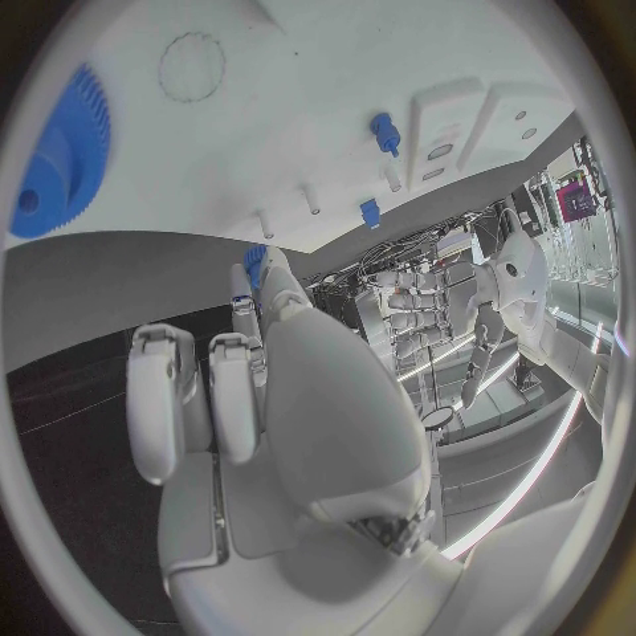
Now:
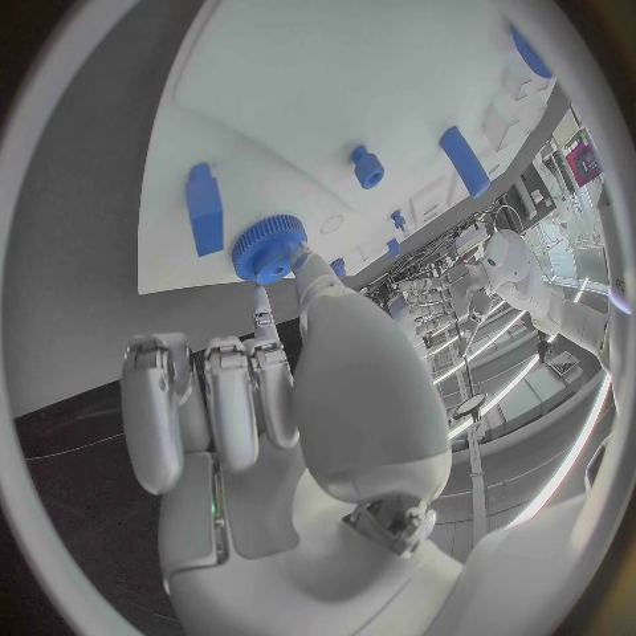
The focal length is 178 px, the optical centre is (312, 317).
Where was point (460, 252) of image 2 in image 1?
[440, 255]
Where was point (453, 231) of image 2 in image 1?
[440, 227]
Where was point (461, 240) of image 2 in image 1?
[444, 242]
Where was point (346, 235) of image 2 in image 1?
[268, 138]
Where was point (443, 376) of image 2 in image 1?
[405, 376]
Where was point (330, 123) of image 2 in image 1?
out of view
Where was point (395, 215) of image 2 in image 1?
[383, 127]
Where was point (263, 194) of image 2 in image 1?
out of view
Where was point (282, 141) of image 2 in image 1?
out of view
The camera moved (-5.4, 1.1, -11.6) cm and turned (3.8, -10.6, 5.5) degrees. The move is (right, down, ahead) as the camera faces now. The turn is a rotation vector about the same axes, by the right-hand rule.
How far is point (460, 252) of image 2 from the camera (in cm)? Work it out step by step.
Same point in image 1: (440, 255)
Lens distortion: too large to triangulate
Estimated depth ≈ 70.5 cm
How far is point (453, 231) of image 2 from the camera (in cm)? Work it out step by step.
Same point in image 1: (440, 227)
Lens distortion: too large to triangulate
Estimated depth ≈ 50.0 cm
